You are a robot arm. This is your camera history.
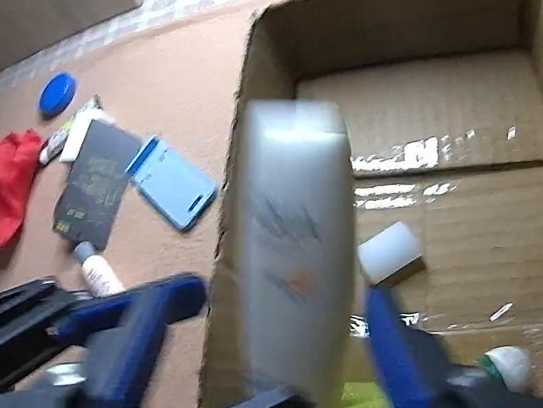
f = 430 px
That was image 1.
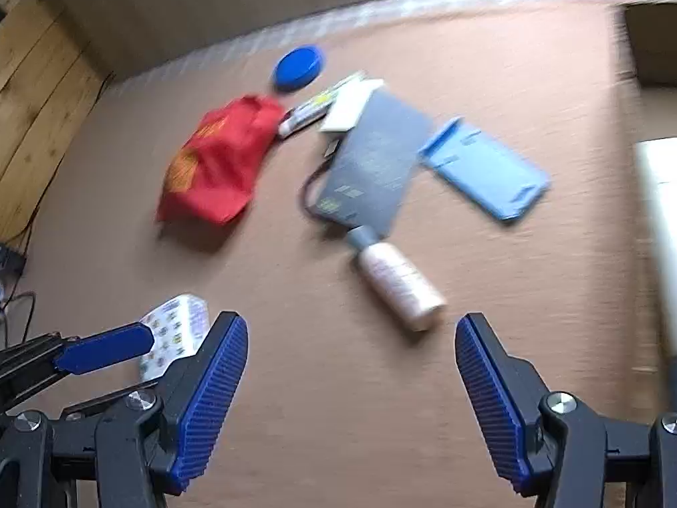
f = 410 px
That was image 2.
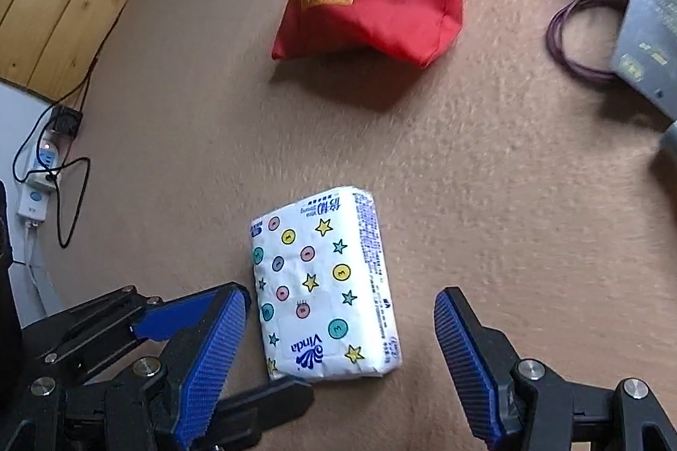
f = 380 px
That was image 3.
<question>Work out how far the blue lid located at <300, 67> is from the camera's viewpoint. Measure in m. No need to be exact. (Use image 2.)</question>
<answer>0.36</answer>
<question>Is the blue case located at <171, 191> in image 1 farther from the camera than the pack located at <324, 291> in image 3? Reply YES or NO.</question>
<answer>YES</answer>
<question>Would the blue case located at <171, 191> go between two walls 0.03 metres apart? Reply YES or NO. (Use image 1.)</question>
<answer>NO</answer>
